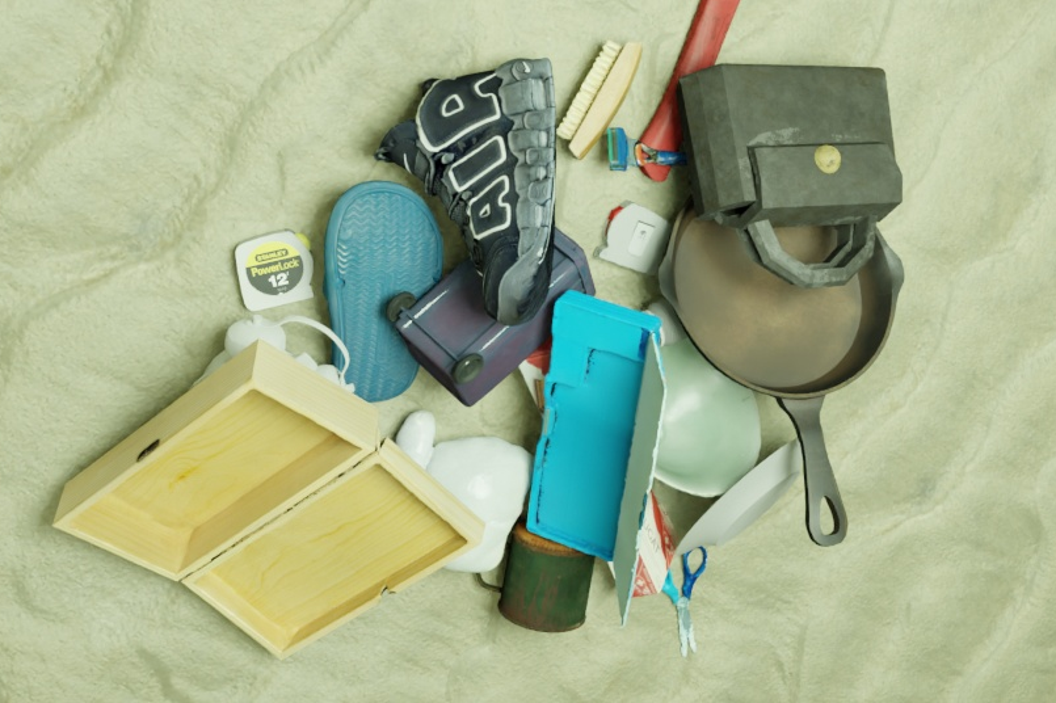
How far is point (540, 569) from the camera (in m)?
1.097
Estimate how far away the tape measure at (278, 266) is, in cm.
103.7
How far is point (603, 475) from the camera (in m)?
0.987
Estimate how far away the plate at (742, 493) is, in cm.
115.3
